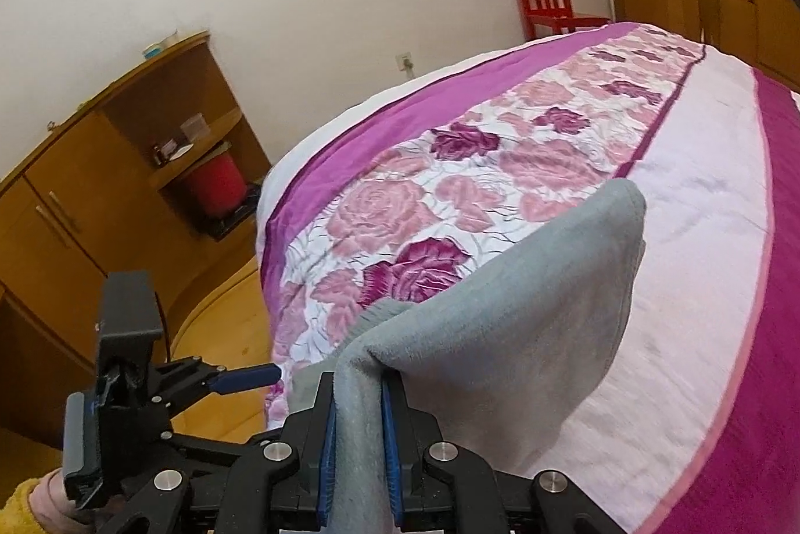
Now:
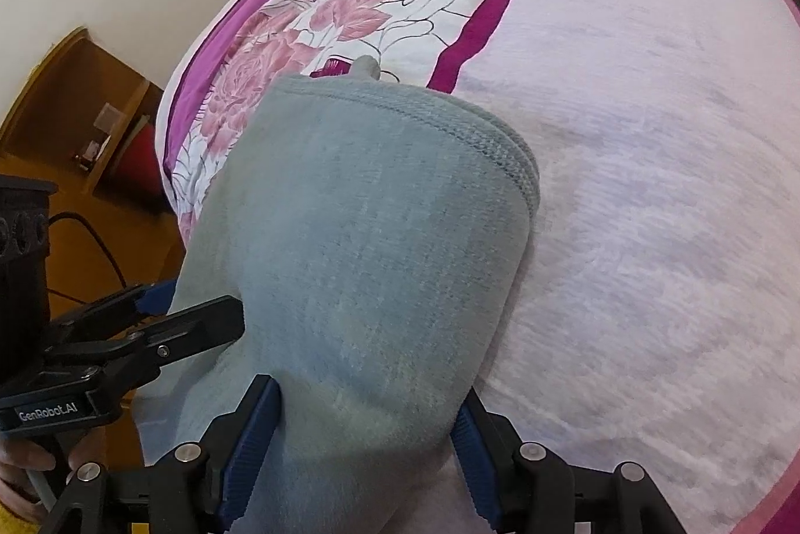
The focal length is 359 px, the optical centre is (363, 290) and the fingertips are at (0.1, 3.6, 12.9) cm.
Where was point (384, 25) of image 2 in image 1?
[488, 230]
